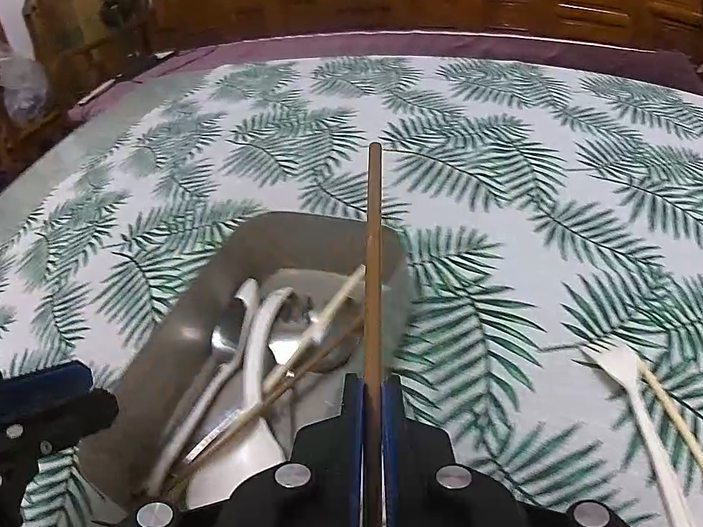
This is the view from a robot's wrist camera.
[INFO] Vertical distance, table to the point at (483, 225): 0 cm
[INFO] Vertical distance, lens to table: 22 cm
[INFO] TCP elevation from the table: 11 cm
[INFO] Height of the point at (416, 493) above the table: 14 cm
